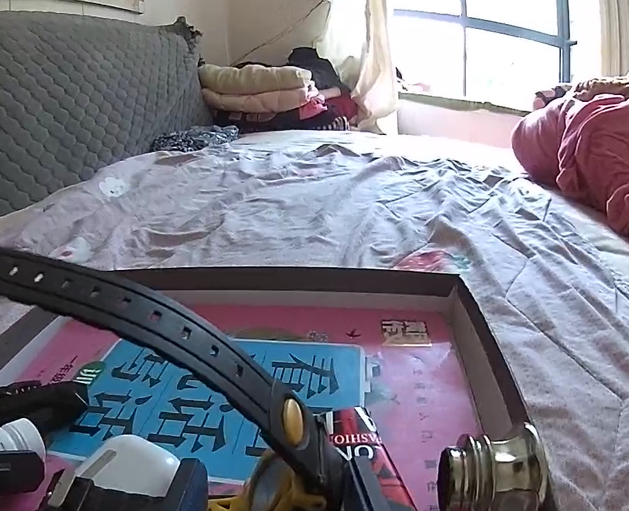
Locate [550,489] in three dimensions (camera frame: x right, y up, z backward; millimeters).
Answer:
(85, -74, -114)

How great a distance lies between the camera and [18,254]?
8.2 centimetres

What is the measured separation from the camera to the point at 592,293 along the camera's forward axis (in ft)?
1.13

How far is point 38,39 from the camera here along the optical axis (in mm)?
881

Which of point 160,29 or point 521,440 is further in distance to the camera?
point 160,29

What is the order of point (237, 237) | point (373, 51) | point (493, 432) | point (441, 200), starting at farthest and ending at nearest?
point (373, 51)
point (441, 200)
point (237, 237)
point (493, 432)

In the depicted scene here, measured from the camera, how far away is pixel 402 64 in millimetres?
3184

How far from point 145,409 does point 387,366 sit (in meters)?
0.14

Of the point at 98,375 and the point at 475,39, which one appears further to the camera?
the point at 475,39

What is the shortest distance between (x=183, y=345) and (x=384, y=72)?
2716 millimetres

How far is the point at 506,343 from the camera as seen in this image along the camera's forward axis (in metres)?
0.27

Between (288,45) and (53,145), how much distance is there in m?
2.05

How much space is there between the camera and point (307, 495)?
9.2 cm

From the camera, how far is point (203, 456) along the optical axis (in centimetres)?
17.1

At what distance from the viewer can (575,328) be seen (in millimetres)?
295

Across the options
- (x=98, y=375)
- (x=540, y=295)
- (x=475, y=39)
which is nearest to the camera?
(x=98, y=375)

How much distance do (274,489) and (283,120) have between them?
75.48 inches

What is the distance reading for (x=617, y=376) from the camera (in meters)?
0.23

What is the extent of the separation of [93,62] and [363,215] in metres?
1.10

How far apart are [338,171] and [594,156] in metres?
0.52

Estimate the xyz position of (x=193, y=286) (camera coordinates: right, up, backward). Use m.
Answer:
(-0.092, -0.022, -0.314)

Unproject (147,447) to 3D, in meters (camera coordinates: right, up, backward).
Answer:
(-0.068, -0.075, -0.148)

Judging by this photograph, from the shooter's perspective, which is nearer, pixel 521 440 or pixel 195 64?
pixel 521 440
